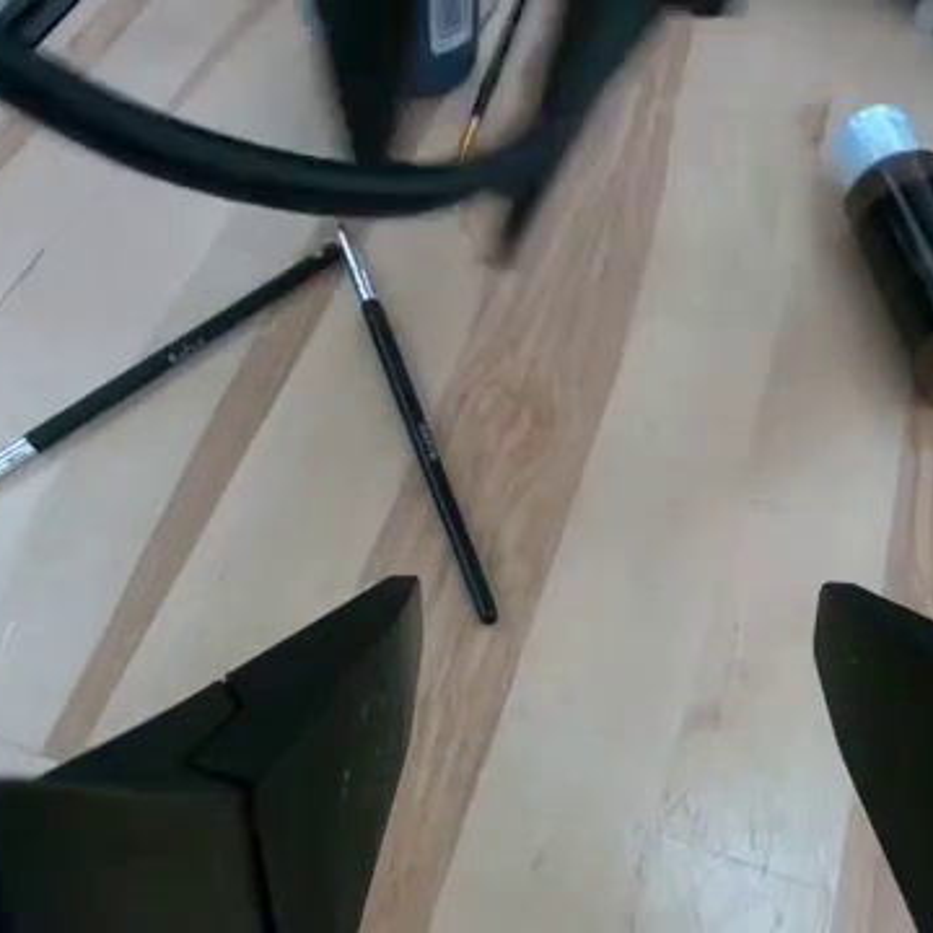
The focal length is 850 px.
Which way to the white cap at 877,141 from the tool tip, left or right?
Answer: Right.
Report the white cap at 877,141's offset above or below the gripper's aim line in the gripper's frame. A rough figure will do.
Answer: Up 6 cm.
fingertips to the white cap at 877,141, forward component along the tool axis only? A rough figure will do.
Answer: About 19 cm.
